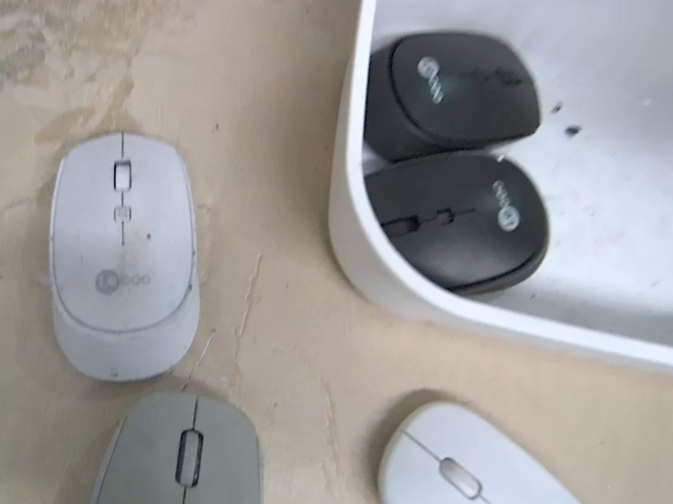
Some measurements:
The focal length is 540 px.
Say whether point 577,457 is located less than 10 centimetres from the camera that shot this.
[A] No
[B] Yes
[A]
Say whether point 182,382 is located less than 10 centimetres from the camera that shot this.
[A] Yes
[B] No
[B]
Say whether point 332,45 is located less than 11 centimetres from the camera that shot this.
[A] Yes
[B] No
[B]
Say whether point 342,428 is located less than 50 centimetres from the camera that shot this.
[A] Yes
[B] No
[A]
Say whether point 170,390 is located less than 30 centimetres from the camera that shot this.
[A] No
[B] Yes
[B]
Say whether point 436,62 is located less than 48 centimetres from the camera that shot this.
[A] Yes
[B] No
[A]
